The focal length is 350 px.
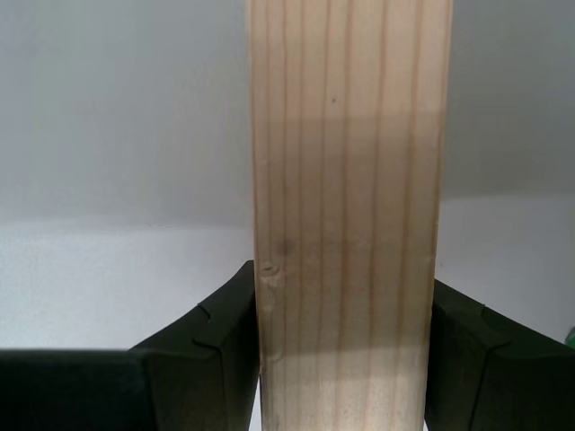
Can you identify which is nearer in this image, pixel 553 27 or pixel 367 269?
pixel 367 269

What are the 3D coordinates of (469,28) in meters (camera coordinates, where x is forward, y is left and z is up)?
(0.124, -0.062, 0.069)

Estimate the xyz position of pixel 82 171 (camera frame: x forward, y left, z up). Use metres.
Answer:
(0.124, 0.075, 0.017)

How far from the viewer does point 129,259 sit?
13.2cm

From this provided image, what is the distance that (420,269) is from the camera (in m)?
0.072

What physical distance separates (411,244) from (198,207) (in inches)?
3.24

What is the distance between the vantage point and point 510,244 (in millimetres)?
143

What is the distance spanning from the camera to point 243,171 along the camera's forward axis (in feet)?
0.416

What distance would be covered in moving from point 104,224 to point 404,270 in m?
0.109

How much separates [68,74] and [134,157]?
3.4 cm

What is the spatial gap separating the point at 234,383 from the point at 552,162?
0.468 feet

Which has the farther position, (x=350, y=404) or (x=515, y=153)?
(x=515, y=153)

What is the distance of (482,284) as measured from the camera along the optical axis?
0.480 feet

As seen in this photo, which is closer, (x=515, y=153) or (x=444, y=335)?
(x=444, y=335)

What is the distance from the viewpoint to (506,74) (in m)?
0.128

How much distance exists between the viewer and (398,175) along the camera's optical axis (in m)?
0.068

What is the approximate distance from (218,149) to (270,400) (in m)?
0.083

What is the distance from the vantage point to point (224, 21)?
0.116 m

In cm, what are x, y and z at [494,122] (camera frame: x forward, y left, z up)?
(13.2, -7.6, 3.7)

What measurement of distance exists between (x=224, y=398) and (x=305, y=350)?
0.020 metres

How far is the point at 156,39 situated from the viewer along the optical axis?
0.115 m
